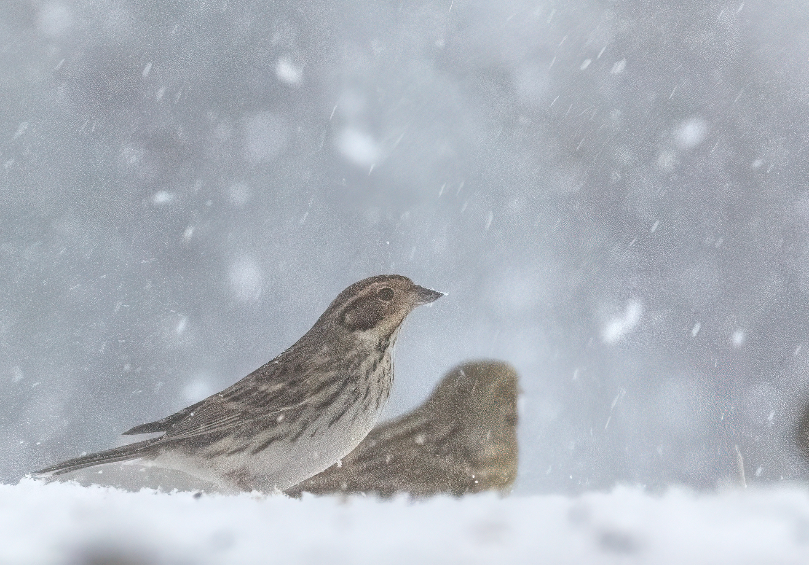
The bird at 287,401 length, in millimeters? 135 mm
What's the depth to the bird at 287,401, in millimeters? 331 mm
